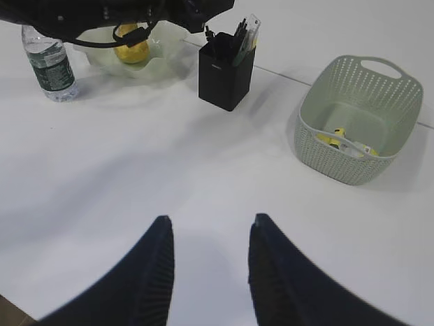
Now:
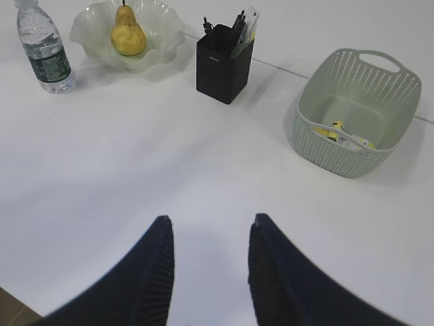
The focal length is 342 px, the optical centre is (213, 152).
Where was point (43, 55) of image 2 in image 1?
[47, 64]
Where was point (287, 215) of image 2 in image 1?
[290, 222]
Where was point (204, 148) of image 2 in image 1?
[206, 155]
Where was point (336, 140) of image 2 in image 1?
[338, 147]
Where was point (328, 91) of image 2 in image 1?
[330, 98]
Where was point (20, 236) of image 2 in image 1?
[23, 244]
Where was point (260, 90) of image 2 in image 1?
[262, 97]
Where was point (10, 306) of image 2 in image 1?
[13, 313]
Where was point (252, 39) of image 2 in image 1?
[254, 47]
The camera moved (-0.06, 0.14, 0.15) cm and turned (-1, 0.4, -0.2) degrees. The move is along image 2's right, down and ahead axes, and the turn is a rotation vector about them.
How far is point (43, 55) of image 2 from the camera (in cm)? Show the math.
Match in image 1: (47, 64)
Lens distortion: small
Without the rotation = (47, 64) rotated by (1, -0.4, 0.2) degrees = (44, 57)
Disparity in y = 57 - 55 = 2 px, too small to triangulate
Depth by eye ~ 56.4 cm
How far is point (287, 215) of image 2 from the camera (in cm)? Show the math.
Match in image 1: (290, 222)
Lens distortion: small
Without the rotation = (290, 222) rotated by (1, -0.4, 0.2) degrees = (287, 216)
Disparity in y = 216 - 215 = 1 px, too small to triangulate
Depth by eye ~ 49.1 cm
